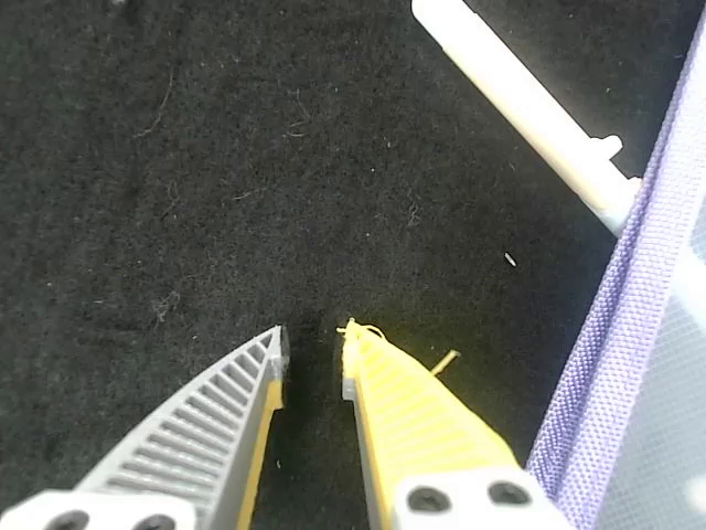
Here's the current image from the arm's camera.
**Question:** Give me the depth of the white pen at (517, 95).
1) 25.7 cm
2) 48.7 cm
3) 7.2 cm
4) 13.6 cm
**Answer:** 4) 13.6 cm

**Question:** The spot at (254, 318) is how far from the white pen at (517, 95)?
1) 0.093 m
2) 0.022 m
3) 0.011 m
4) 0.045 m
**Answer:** 1) 0.093 m

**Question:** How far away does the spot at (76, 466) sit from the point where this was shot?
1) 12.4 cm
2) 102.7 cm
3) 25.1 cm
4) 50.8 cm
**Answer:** 1) 12.4 cm

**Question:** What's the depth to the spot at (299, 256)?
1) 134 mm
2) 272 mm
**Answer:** 1) 134 mm

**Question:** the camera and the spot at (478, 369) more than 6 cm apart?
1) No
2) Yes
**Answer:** 2) Yes

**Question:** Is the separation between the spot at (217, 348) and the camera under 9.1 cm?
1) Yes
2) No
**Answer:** 2) No

